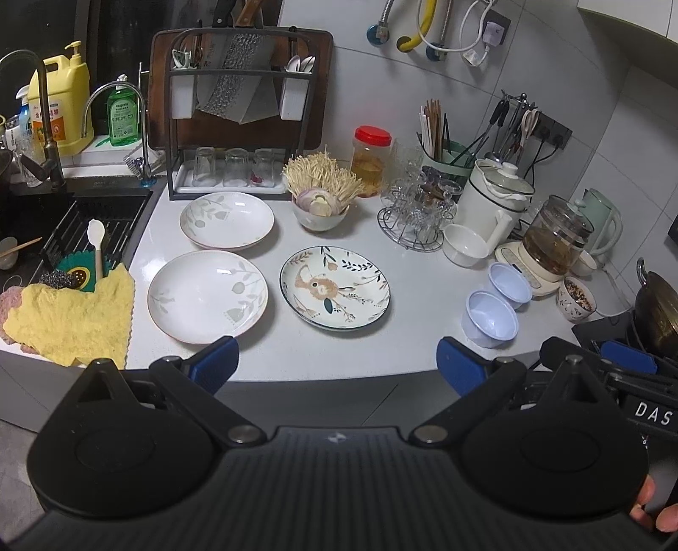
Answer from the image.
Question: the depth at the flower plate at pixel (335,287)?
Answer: About 55.2 centimeters.

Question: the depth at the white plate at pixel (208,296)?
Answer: About 48.1 centimeters.

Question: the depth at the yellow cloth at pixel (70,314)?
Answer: About 36.6 centimeters.

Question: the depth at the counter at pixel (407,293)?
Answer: About 59.3 centimeters.

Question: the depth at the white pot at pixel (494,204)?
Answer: About 69.7 centimeters.

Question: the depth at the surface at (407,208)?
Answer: About 66.3 centimeters.

